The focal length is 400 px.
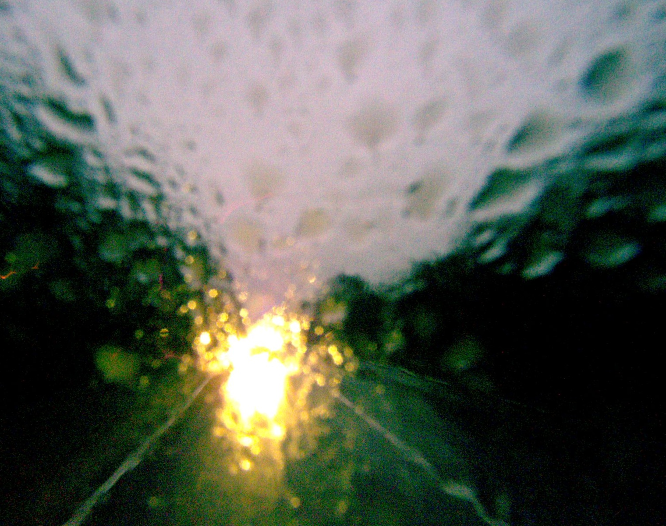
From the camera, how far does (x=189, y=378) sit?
44.5 feet

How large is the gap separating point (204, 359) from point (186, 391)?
13739 mm

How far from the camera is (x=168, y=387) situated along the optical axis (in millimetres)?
11377

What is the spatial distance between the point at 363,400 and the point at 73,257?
54.1ft

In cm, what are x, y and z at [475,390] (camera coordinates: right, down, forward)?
(376, 343, 1110)

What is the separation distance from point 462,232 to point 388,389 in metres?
29.3

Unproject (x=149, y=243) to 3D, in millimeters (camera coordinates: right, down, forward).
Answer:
(-15685, -1879, 33022)

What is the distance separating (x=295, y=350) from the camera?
28903mm

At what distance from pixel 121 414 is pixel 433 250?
4089 centimetres

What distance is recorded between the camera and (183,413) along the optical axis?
7357 millimetres

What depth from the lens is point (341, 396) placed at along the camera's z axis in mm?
9277

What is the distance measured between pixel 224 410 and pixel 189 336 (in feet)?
129

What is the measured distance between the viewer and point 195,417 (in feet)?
22.6

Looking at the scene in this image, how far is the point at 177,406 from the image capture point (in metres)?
8.39

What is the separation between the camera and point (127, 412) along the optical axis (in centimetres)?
790

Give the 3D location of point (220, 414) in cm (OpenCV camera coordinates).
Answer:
(-218, 295, 730)

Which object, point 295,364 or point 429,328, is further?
point 429,328

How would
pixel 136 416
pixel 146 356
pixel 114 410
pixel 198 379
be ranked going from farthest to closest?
pixel 146 356, pixel 198 379, pixel 114 410, pixel 136 416

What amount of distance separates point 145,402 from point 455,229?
35.2 metres

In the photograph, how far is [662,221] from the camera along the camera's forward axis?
15150 millimetres

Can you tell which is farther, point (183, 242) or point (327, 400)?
point (183, 242)

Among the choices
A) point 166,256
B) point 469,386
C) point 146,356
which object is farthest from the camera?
point 166,256

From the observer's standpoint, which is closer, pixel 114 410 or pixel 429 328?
pixel 114 410
